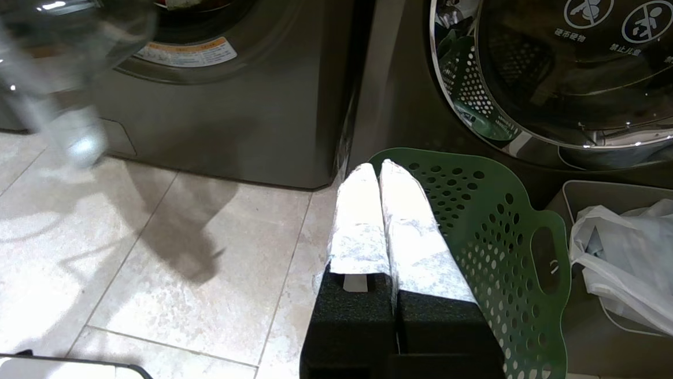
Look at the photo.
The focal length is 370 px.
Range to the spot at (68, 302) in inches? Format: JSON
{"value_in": 29.1}

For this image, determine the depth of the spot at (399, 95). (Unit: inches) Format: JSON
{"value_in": 24.9}

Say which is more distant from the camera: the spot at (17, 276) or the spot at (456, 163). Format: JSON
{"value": "spot at (17, 276)"}

